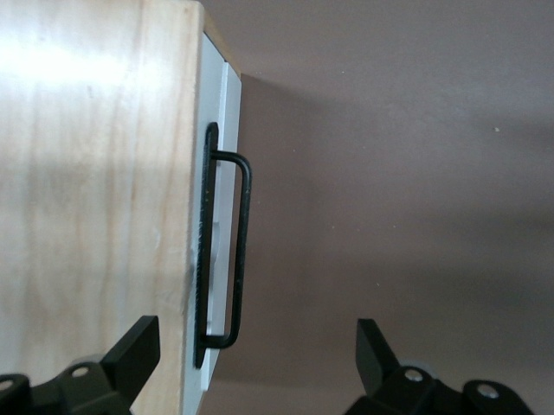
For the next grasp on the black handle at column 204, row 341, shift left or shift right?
Left.
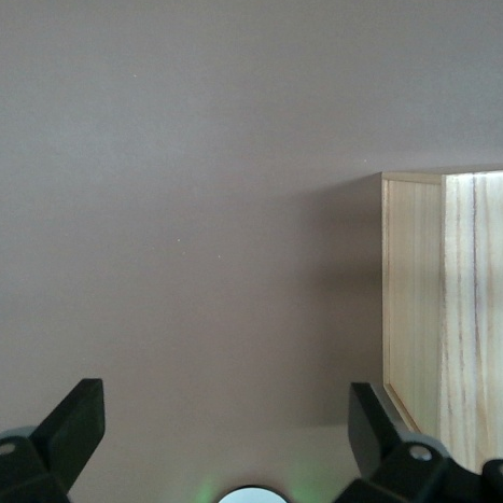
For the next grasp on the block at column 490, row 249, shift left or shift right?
Right.
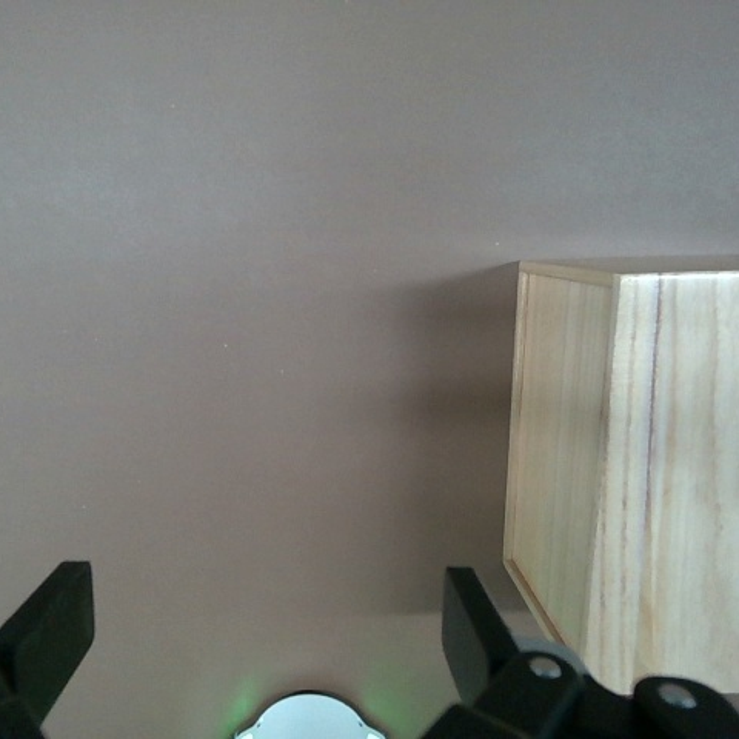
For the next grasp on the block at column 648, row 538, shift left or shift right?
Right.
